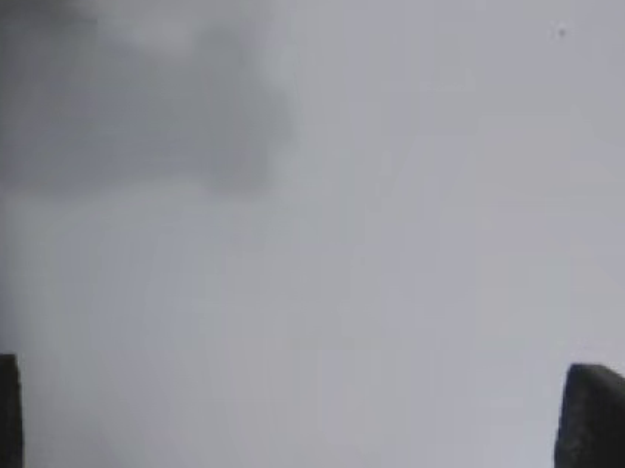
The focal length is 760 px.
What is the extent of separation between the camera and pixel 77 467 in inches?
12.14

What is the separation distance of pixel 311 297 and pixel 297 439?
0.056 meters

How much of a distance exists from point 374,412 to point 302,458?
3.4cm

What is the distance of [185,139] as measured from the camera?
30.1cm

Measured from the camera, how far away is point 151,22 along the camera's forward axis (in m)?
0.300

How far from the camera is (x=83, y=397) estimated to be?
0.307 m

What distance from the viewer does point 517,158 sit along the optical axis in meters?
0.297

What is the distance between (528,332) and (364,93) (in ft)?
0.372

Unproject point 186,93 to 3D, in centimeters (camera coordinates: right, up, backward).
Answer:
(-5.0, 5.6, -30.1)

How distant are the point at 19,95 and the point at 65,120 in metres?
0.021

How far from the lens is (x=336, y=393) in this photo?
30.3cm

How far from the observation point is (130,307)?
0.305m

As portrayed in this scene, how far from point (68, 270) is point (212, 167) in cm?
7.2

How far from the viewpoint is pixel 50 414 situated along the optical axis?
0.308m

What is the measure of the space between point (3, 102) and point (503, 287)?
211 millimetres

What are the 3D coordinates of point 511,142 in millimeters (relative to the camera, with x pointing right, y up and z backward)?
(77, 36, -297)

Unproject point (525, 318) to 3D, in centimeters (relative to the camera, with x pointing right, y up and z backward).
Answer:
(8.3, -3.3, -30.0)

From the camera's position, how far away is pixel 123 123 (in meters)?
0.302
